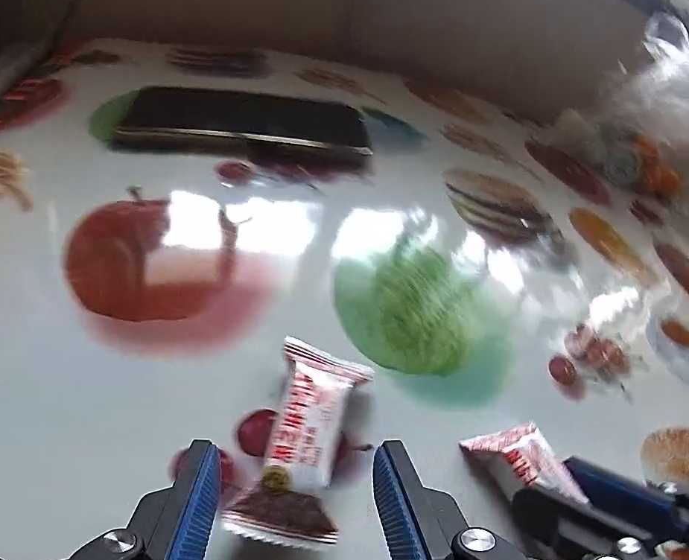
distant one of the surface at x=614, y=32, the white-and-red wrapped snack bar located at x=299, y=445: The surface at x=614, y=32.
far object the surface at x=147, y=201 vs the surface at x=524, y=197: The surface at x=524, y=197.
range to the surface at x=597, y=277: 27.9 cm.
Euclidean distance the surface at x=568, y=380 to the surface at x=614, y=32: 48.2 cm.
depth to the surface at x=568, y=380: 20.4 cm.
